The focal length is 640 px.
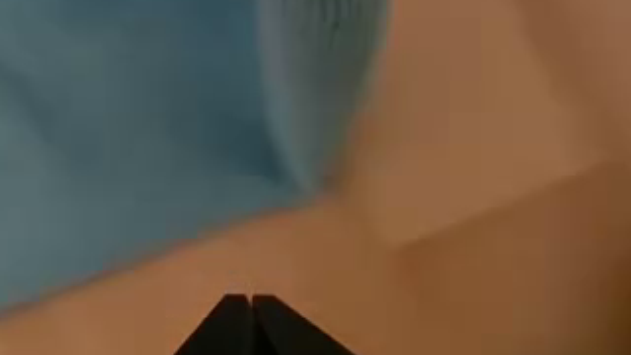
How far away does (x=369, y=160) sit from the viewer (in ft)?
0.475

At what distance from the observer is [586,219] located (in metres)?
0.140

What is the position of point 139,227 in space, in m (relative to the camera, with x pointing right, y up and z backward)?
(-0.042, -0.012, -0.148)

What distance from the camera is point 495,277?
0.458 feet

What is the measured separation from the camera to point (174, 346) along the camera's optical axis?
142mm

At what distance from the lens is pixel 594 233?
0.139 m

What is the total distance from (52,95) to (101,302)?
0.053 meters

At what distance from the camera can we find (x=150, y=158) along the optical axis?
0.150 metres

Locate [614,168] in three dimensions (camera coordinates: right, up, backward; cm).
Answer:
(5.9, 0.1, -14.0)

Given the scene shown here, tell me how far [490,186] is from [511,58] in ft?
0.089

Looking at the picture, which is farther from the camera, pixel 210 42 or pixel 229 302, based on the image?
pixel 210 42

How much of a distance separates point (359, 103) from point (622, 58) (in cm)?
5.2

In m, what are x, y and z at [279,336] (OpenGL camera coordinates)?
(-0.005, -0.021, -0.086)

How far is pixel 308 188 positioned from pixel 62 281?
0.210 ft

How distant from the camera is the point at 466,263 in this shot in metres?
0.140

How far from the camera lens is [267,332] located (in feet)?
0.286

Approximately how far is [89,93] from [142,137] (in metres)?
0.018

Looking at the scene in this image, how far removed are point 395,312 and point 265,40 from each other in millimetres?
68

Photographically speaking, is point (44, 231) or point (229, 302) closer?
point (229, 302)

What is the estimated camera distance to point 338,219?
0.144m

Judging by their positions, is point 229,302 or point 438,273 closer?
point 229,302
